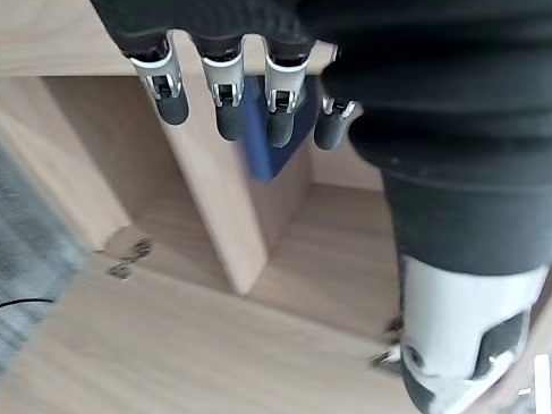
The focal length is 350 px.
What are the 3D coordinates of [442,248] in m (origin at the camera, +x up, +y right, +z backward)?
(-0.007, 0.029, -0.064)

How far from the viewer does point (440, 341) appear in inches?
2.98

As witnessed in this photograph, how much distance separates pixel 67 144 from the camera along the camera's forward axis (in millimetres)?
672

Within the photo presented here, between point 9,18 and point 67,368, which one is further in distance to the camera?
point 67,368

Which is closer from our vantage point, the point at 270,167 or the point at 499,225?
the point at 499,225

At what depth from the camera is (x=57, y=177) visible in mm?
659

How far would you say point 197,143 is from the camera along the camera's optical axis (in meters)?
0.429

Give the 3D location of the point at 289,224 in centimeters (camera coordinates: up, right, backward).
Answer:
(-3.4, 2.6, -70.1)

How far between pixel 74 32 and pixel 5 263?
1.836ft

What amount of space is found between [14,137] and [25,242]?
0.242 m

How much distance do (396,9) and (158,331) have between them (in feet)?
2.058

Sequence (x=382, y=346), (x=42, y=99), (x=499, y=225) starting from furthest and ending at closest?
(x=42, y=99), (x=382, y=346), (x=499, y=225)

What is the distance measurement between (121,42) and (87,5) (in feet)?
0.898

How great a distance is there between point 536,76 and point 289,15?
3.9 centimetres

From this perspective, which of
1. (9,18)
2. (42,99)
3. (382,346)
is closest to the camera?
(9,18)

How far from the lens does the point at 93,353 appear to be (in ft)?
1.919

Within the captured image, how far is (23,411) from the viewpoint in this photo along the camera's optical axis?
545 millimetres

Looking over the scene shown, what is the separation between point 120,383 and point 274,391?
25.3cm

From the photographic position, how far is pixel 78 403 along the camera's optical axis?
53.7 centimetres

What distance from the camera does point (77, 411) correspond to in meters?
0.531

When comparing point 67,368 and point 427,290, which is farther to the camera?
point 67,368

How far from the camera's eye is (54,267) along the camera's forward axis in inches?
30.55

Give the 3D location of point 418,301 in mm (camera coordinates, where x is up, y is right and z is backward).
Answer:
(-20, 30, -75)
